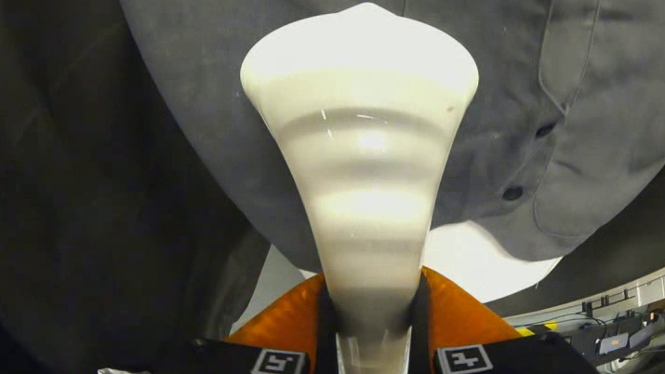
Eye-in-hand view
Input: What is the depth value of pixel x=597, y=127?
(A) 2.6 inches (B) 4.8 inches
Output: B
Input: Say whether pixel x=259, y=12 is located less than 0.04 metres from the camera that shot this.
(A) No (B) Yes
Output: A
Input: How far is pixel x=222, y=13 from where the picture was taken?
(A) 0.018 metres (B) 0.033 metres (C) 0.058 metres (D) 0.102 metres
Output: D
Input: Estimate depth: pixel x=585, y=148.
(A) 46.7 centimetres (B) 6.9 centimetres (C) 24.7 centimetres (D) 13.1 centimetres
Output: D
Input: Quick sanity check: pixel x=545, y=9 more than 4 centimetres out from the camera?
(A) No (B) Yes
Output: B
